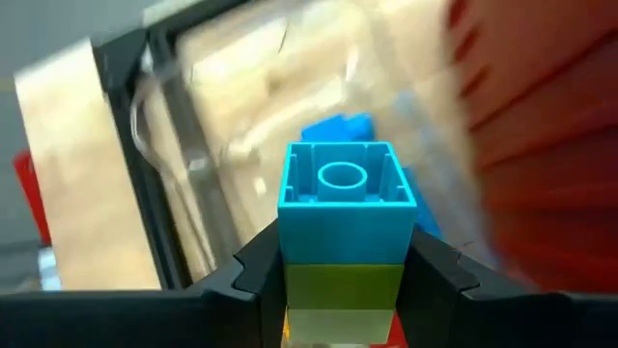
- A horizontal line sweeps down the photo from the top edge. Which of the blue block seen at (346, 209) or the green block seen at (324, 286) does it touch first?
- the blue block
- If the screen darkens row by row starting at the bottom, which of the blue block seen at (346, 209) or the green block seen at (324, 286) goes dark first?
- the green block
